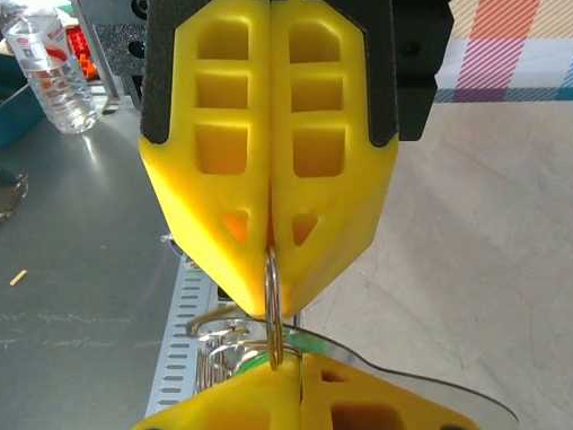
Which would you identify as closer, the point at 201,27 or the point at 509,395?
the point at 201,27

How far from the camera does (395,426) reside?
0.224ft

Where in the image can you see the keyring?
(273, 298)

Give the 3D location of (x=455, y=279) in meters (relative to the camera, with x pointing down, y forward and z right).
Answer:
(0.069, 0.473, 0.182)

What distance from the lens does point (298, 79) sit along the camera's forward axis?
8.8cm

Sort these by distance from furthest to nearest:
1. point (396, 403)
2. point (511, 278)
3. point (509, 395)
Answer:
point (511, 278), point (509, 395), point (396, 403)

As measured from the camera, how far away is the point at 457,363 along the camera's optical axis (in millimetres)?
410

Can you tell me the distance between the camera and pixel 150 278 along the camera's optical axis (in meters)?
0.489

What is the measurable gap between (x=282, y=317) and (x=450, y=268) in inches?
17.28

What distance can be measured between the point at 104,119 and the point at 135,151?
106 millimetres

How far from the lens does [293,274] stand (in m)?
0.080

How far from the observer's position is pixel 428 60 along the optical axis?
0.133 m

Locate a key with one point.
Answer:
(257,358)

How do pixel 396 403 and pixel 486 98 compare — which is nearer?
pixel 396 403

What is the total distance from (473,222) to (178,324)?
1.162ft

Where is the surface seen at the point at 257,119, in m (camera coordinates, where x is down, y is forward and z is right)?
(-0.018, 0.085, -0.005)

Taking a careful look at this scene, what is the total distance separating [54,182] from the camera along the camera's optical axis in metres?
0.597

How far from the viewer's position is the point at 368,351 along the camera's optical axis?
1.388ft

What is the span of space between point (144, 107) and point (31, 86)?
64.2 centimetres
